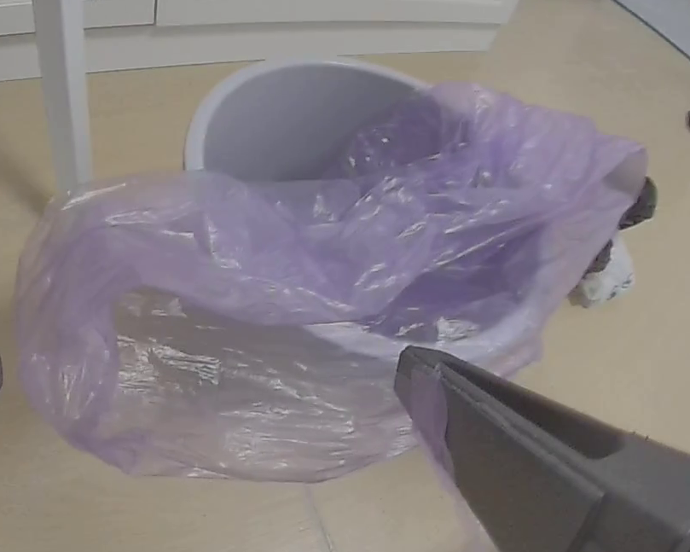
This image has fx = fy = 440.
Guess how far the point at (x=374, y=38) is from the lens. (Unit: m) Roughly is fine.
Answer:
It's about 0.77 metres away.
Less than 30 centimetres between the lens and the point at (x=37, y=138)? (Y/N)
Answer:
N
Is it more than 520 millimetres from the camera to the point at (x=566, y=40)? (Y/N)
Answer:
Y
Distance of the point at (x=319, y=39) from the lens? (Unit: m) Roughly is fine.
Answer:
Roughly 0.70 metres.
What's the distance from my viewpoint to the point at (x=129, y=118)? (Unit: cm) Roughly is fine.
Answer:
I'd say 52 centimetres.
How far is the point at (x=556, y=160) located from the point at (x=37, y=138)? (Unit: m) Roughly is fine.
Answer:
The distance is about 0.55 metres.
